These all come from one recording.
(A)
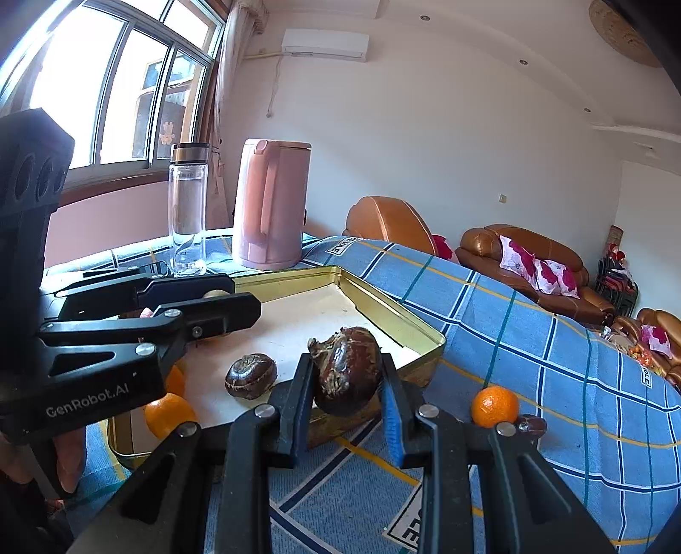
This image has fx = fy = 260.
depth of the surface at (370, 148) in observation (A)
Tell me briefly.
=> 7.2 ft.
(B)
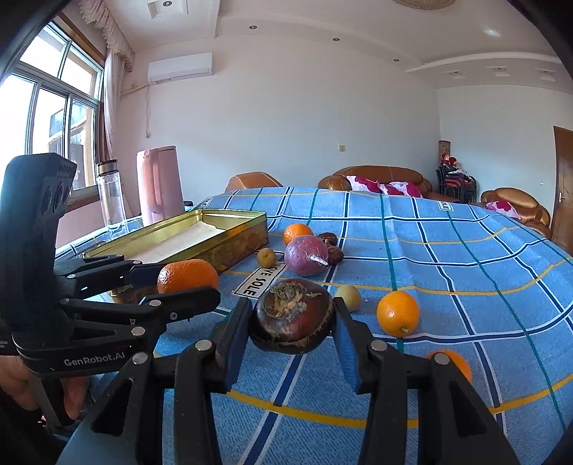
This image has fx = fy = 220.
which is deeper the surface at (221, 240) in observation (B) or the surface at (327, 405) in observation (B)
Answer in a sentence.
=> The surface at (221, 240) in observation (B) is the farther one.
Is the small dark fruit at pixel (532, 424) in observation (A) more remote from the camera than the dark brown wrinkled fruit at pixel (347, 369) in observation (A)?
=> Yes.
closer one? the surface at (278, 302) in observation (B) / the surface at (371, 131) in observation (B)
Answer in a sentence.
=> The surface at (278, 302) in observation (B) is closest.
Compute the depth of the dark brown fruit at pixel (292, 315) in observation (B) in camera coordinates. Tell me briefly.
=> Roughly 0.3 ft from the viewpoint.
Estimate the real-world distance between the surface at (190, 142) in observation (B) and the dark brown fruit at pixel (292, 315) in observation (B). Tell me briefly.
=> About 8.9 ft apart.
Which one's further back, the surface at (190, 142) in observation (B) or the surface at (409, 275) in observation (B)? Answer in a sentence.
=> The surface at (190, 142) in observation (B) is further.
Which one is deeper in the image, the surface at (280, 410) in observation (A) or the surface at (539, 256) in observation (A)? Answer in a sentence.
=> The surface at (539, 256) in observation (A) is deeper.
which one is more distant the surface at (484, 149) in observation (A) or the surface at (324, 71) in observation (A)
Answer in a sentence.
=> The farther one is the surface at (484, 149) in observation (A).
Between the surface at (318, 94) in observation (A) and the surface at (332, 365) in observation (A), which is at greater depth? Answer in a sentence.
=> It would be the surface at (318, 94) in observation (A).
